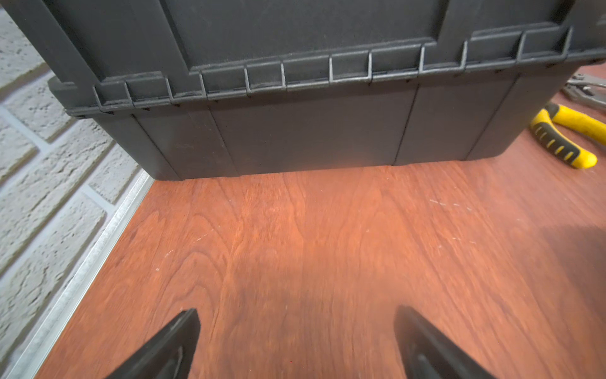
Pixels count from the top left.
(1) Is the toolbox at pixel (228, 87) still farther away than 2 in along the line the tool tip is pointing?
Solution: yep
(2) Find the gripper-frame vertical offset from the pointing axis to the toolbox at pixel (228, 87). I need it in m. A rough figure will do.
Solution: The gripper should go 0.08 m up.
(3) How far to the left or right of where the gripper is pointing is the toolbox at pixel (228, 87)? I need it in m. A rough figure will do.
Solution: For the toolbox at pixel (228, 87): 0.05 m left.
